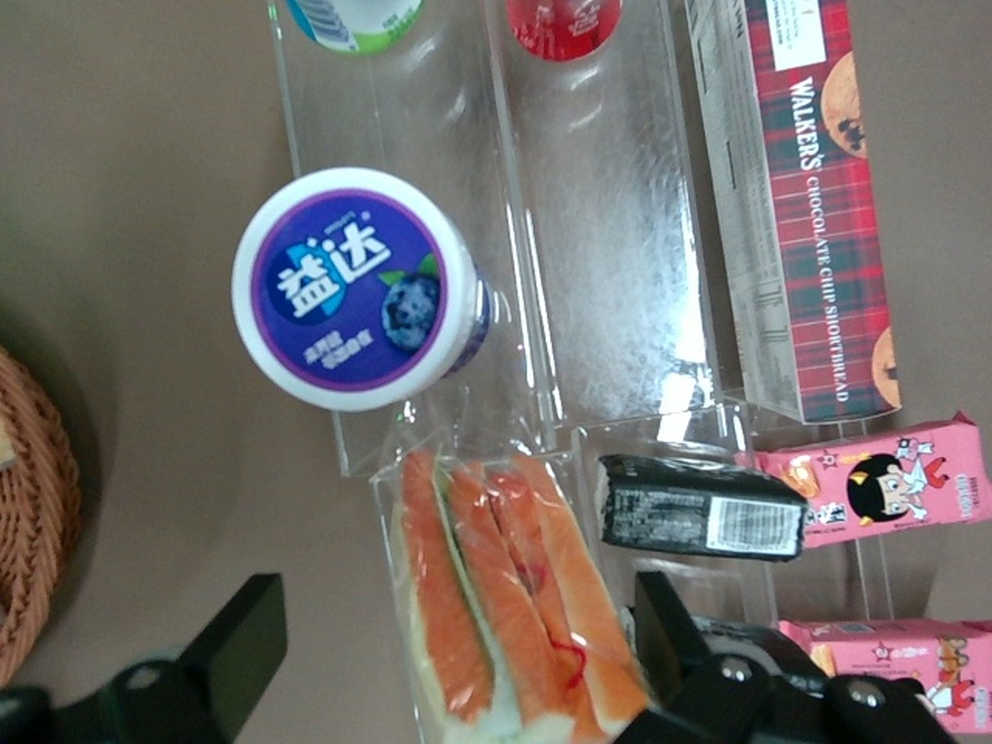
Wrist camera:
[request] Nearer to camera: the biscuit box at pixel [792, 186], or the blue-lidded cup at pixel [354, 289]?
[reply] blue-lidded cup
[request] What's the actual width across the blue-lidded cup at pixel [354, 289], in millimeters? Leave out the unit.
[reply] 54
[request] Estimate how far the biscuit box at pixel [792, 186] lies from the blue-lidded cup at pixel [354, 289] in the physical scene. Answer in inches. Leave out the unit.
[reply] 7.8
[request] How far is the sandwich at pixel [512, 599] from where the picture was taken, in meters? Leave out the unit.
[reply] 0.142
